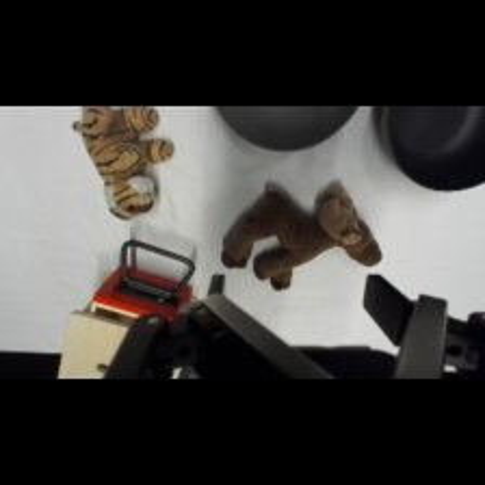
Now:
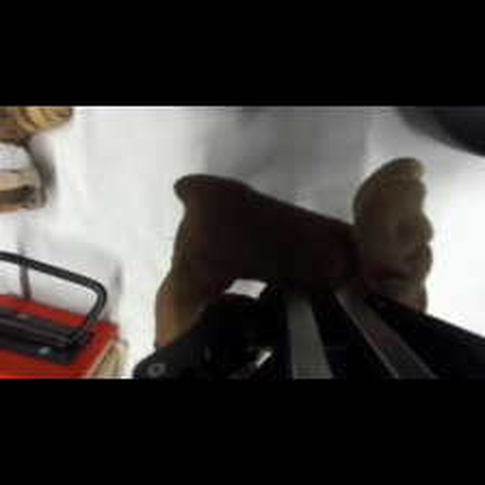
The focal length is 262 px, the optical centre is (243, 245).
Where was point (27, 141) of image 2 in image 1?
[143, 169]
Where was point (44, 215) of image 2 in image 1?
[149, 215]
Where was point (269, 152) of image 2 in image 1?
[298, 176]
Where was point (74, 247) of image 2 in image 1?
[167, 236]
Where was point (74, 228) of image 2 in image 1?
[168, 224]
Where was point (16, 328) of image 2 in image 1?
[142, 286]
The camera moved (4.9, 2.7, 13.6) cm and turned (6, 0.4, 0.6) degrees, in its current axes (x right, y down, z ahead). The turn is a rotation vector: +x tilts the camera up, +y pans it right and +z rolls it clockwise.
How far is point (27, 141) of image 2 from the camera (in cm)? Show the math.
Match in image 1: (143, 169)
Lens distortion: small
Without the rotation = (143, 169) rotated by (-6, -0.4, -0.6) degrees = (143, 199)
Shift in x = 143 - 27 = 116 px
Pixels from centre = 143 - 243 = -100 px
Depth = (focal length * move right - pixels from centre * move ahead) / shift = (262 * 4.9 - (-100) * 13.6) / 116 = (1283.8 - (-1360)) / 116 = 2643.8 / 116 = 22.8 cm
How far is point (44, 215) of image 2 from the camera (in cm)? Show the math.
Match in image 1: (149, 215)
Lens distortion: small
Without the rotation = (149, 215) rotated by (-6, -0.4, -0.6) degrees = (147, 244)
Shift in x = 147 - 44 = 103 px
Pixels from centre = 147 - 243 = -96 px
Depth = (focal length * move right - pixels from centre * move ahead) / shift = (262 * 4.9 - (-96) * 13.6) / 103 = (1283.8 - (-1305.6)) / 103 = 2589.4 / 103 = 25.1 cm
